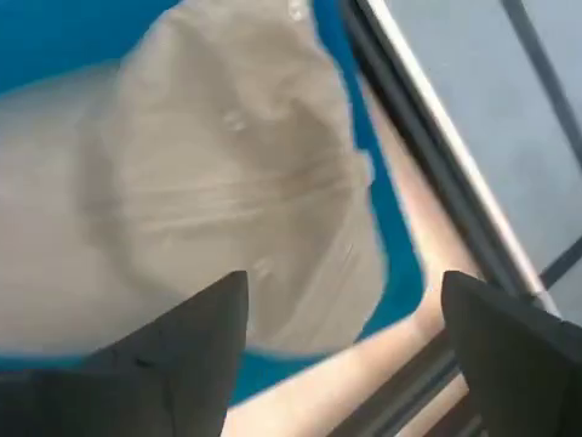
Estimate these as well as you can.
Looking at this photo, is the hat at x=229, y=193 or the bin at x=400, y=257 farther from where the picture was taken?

The bin.

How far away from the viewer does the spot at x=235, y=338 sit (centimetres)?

9.2 cm.

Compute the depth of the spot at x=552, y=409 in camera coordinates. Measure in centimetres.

6.3 cm.

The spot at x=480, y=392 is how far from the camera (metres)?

0.085 m.

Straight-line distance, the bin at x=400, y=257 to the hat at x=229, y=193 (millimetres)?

99 mm.

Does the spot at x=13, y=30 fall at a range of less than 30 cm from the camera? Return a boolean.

True

